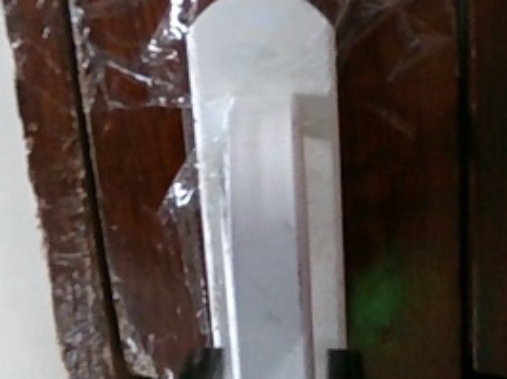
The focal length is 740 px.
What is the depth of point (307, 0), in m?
0.15
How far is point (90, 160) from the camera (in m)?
0.17
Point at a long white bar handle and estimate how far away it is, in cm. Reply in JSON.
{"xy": [265, 219], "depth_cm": 13.5}
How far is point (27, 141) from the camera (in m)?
0.16
